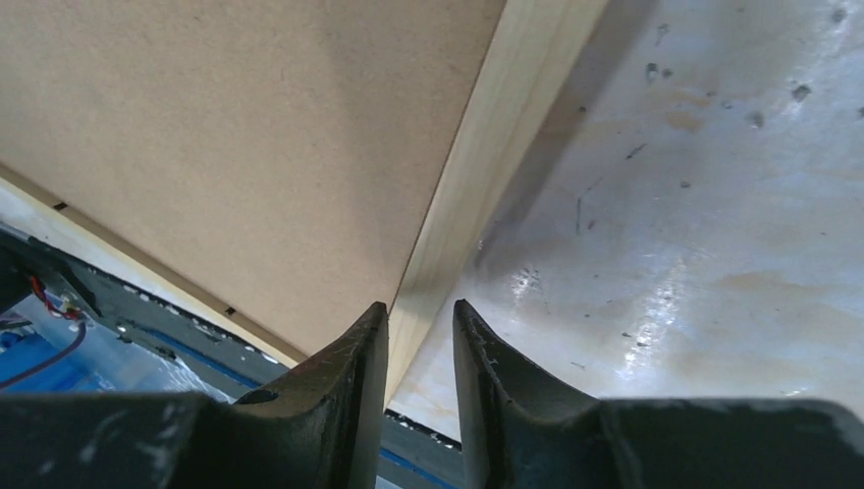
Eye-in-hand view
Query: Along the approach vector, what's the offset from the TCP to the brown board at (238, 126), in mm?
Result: 45 mm
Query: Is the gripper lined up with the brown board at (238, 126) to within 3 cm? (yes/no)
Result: no
